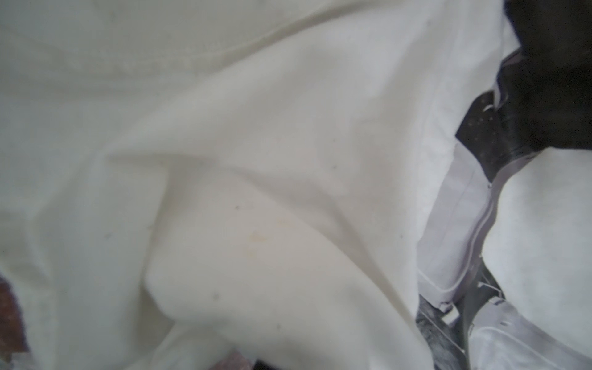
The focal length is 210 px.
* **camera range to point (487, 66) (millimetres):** 94
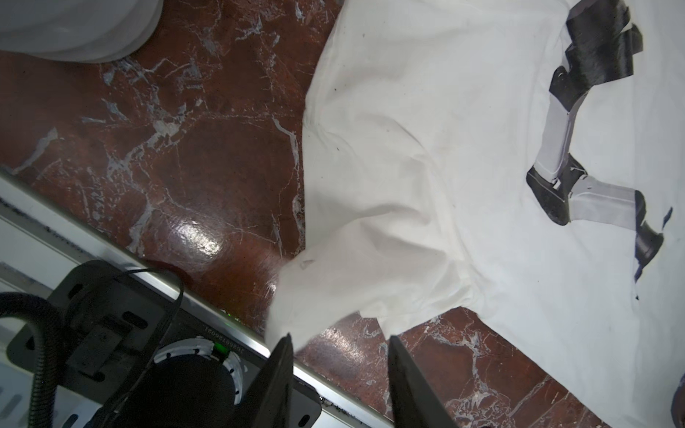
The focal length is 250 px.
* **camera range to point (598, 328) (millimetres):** 309
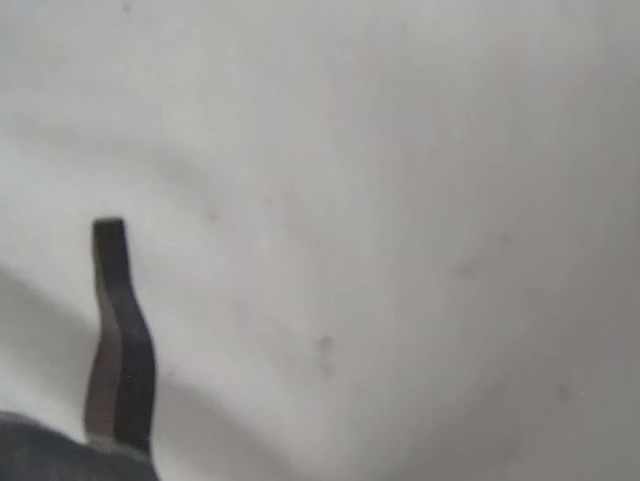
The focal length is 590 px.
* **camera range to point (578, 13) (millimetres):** 77
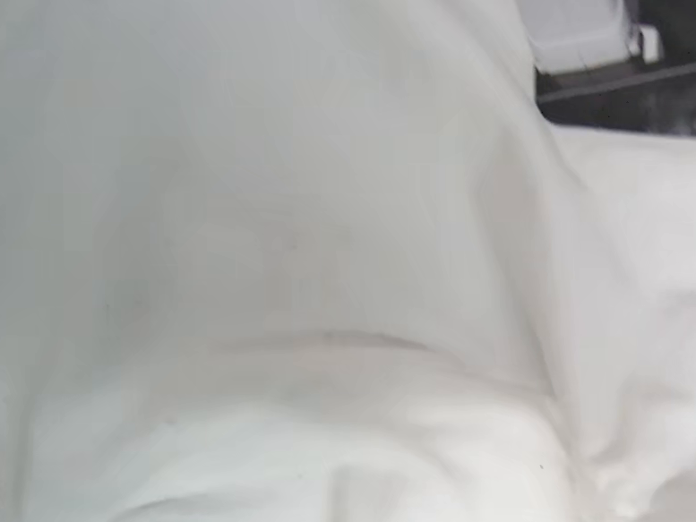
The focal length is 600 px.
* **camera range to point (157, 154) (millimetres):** 209
